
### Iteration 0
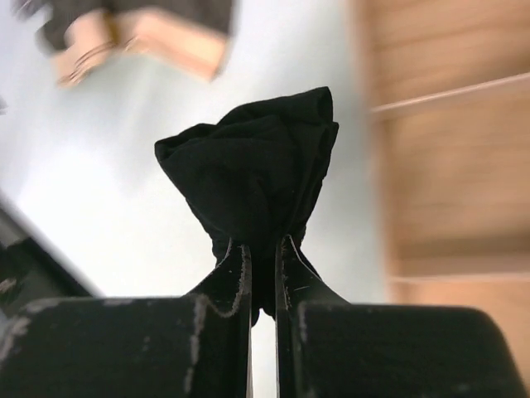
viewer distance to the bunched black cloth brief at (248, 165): 0.137 m
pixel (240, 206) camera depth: 0.135 m

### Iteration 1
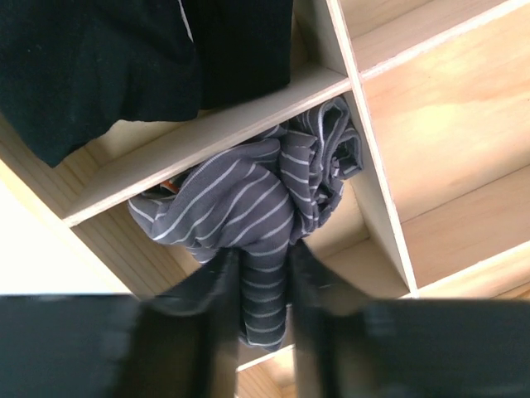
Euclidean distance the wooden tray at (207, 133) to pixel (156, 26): 0.040 m
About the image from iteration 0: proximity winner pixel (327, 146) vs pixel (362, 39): Pixel (327, 146)
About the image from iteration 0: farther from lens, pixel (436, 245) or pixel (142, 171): Pixel (142, 171)
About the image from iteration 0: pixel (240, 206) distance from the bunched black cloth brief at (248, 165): 0.018 m
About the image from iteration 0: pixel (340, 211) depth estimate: 0.275 m
